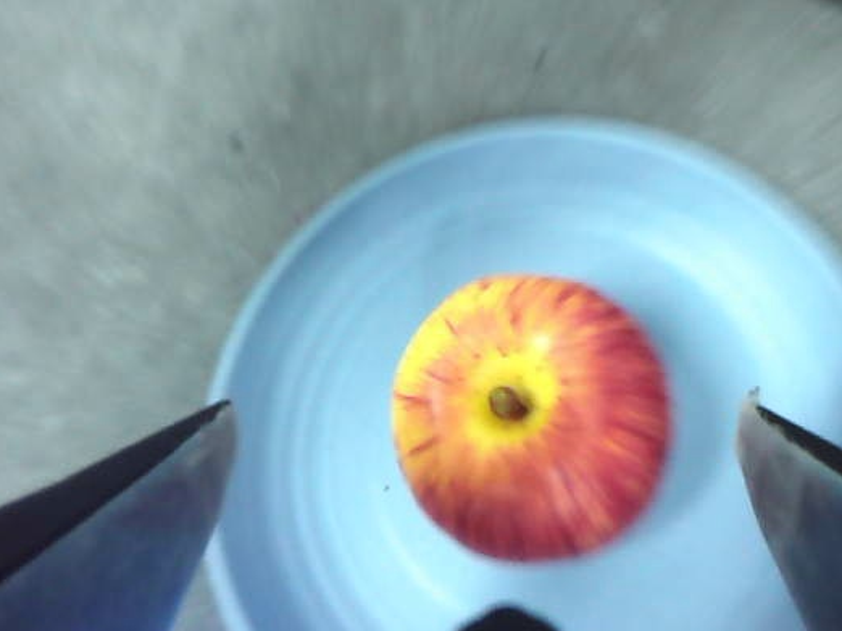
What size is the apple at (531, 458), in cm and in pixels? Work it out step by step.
Real span ≈ 6.9 cm
Edges: (531, 276), (531, 559)
Span in the image = 559 − 276 = 283 px
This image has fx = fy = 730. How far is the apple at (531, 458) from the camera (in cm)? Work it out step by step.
Distance from the camera = focal length × real span ÷ span in the image = 730 × 6.9 ÷ 283 = 17.8 cm
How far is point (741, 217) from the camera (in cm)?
23.7
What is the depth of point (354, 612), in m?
0.22
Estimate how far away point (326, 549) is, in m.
0.22
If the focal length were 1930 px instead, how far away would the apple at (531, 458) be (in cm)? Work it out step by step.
Distance from the camera = focal length × real span ÷ span in the image = 1930 × 6.9 ÷ 283 = 47.1 cm
